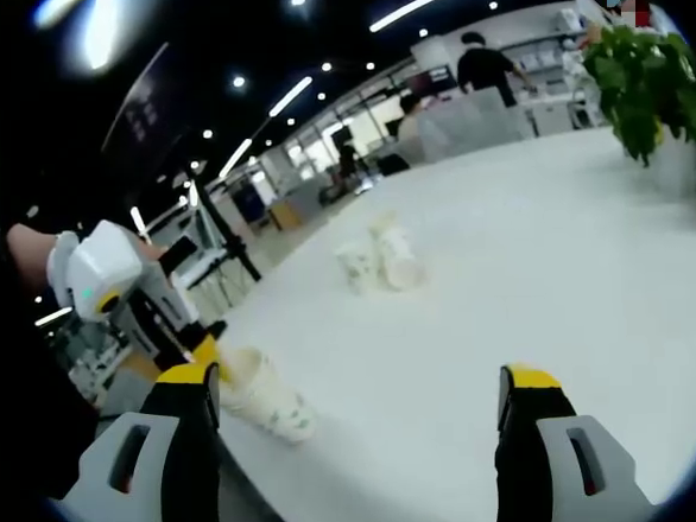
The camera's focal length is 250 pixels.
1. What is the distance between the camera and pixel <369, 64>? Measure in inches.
158.2 in
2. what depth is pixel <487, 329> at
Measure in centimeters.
23.1 cm
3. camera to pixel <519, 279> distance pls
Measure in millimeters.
258 mm
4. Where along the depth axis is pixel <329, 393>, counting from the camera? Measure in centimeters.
26.6 cm
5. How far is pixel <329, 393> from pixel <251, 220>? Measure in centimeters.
583.6 cm
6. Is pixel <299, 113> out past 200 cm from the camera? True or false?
True
